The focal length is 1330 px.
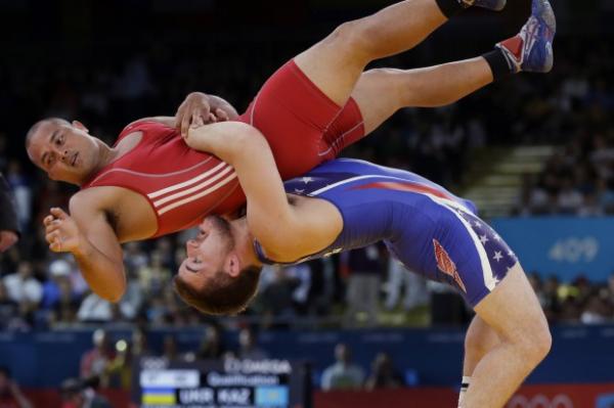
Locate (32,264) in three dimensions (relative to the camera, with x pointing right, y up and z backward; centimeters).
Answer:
(-298, -65, -1446)

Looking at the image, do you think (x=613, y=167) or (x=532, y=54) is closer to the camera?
(x=532, y=54)

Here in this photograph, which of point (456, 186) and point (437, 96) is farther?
point (456, 186)

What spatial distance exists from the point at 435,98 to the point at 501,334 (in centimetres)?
121

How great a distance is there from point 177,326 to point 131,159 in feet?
23.9

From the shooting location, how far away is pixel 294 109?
5297 mm

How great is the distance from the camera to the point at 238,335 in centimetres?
1218

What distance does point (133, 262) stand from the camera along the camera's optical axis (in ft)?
46.1

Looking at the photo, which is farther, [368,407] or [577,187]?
[577,187]

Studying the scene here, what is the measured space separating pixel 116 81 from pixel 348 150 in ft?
15.0

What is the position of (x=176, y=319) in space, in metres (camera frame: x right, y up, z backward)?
(-1.29, -1.14, -13.18)

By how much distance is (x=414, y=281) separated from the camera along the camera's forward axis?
14398mm

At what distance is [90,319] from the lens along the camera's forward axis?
13.3m

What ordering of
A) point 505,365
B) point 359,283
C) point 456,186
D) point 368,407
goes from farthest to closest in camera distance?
point 456,186, point 359,283, point 368,407, point 505,365

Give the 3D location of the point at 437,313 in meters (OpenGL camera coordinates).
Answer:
(1.23, -1.04, -12.62)

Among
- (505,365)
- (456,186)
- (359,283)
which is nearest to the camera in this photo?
(505,365)

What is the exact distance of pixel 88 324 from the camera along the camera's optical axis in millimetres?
13188

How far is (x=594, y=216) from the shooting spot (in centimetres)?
1363

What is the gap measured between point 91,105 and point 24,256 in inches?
188

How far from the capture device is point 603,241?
1341cm

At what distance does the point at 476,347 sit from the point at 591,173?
10120 millimetres

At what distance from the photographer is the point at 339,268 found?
1417cm

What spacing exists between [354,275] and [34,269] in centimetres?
350
